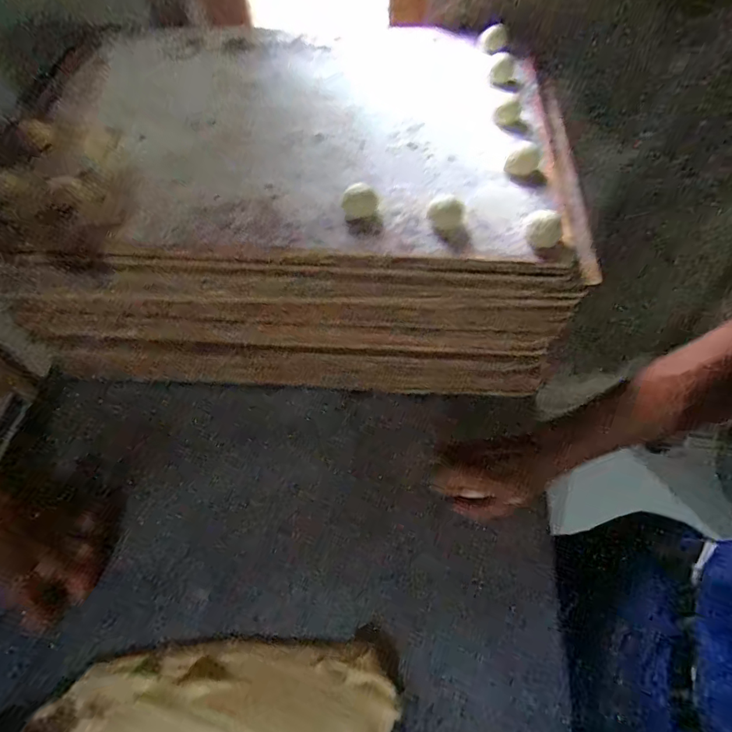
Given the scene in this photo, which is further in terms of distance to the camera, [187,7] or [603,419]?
[187,7]

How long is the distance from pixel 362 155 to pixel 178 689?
0.54 meters

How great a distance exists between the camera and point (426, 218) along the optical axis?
0.42m

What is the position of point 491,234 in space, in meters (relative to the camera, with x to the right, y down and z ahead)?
(0.112, -0.118, 0.407)

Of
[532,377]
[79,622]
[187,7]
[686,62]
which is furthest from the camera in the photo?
[187,7]

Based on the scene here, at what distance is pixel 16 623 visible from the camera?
415mm

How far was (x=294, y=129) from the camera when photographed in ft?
1.67

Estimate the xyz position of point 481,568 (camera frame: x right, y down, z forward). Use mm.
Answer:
(115, 203, 456)

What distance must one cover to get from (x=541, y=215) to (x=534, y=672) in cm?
40.1

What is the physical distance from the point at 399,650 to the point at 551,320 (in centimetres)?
34.5

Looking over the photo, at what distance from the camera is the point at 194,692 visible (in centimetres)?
39.8

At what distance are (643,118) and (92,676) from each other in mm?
762

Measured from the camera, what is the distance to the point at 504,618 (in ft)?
1.41

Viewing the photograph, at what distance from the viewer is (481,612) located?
43.6 cm

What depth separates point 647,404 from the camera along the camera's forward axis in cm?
41.5

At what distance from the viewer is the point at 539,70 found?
53.8 cm

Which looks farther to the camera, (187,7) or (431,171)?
(187,7)

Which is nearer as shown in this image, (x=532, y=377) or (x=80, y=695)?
(x=80, y=695)

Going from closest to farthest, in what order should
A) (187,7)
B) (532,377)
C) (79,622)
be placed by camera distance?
(79,622) < (532,377) < (187,7)

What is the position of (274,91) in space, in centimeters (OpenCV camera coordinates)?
(-11.3, -33.8, 56.0)

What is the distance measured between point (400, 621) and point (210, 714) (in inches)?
7.07

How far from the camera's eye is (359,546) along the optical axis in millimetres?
477

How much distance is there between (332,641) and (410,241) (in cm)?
37.2
